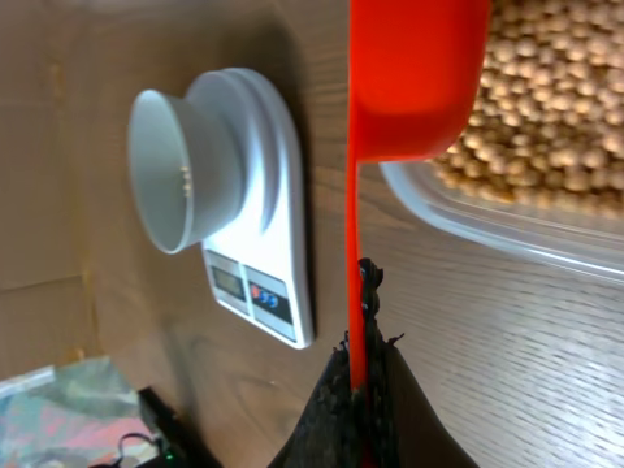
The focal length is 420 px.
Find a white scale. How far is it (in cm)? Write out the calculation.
Location: (255, 248)
Edge pixels: (236, 69), (266, 331)
Size in the image = √((266 − 236)² + (331 − 69)²) = 264 px
Physical size ≈ 21.8 cm
Depth = focal length × physical size ÷ size in the image = 420 × 21.8 ÷ 264 = 34.7 cm
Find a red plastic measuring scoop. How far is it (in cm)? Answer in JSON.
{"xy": [416, 38], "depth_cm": 8.8}
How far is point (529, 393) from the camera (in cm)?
21.5
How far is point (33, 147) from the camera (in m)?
0.89
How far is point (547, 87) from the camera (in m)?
0.14
